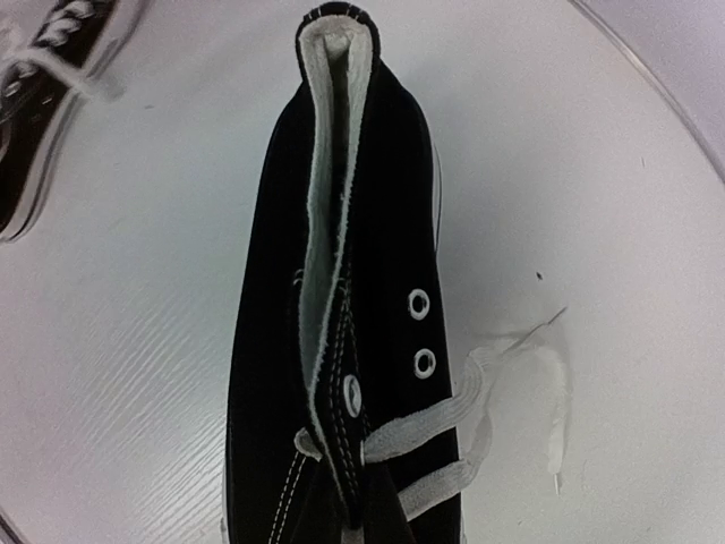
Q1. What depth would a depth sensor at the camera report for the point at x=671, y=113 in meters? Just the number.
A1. 0.283

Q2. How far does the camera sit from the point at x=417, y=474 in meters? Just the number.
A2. 0.092

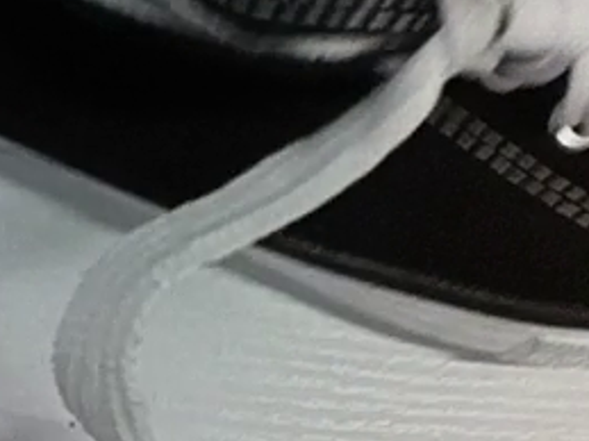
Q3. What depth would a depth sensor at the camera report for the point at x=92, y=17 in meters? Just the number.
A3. 0.085

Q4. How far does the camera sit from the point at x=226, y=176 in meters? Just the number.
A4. 0.105

